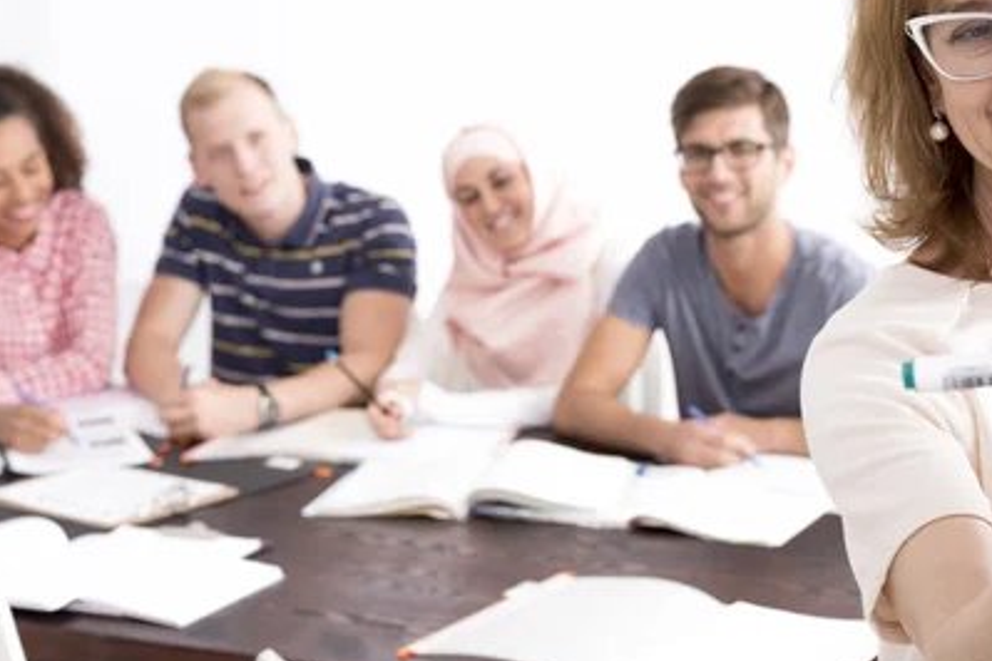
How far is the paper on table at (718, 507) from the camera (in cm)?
218.4
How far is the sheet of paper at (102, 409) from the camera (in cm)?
284.6
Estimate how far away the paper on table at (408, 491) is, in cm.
226.4
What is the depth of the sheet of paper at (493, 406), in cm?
271.5
